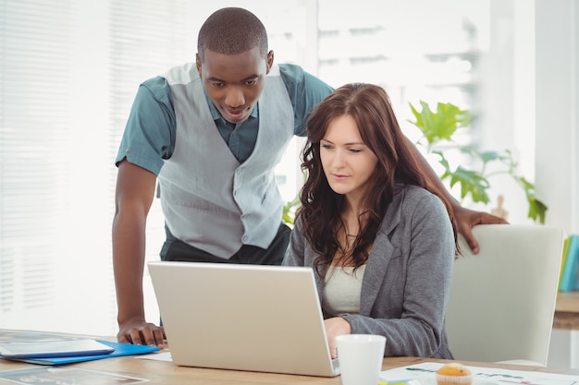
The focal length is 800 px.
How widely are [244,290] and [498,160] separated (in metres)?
2.83

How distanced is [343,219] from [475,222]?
0.34 meters

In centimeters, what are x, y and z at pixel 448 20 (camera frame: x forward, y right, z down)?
(401, 80, -86)

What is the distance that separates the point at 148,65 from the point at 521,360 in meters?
2.83

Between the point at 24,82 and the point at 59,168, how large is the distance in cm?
44

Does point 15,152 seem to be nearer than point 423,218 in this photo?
No

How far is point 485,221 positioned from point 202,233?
863 millimetres

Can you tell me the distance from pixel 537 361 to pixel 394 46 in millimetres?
2501

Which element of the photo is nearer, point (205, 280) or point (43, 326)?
point (205, 280)

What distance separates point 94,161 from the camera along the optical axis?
13.1 ft

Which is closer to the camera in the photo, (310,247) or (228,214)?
(310,247)

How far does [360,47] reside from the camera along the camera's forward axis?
13.9 feet

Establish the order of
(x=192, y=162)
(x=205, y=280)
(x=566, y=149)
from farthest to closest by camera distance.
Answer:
1. (x=566, y=149)
2. (x=192, y=162)
3. (x=205, y=280)

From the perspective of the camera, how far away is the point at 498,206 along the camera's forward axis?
147 inches

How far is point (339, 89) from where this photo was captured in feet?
6.66

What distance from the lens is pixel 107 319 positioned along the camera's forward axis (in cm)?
403

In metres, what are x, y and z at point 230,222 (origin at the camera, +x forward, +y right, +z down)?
(2.45, -0.18, 0.09)

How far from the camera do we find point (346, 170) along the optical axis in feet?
6.30

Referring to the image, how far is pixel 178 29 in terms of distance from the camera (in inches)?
169

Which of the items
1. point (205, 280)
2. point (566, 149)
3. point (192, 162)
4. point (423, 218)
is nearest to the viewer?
point (205, 280)

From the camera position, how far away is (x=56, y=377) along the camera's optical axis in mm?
1385

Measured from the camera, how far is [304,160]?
208 centimetres

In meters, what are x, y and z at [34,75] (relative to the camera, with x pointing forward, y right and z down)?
(3.79, -1.21, -0.56)
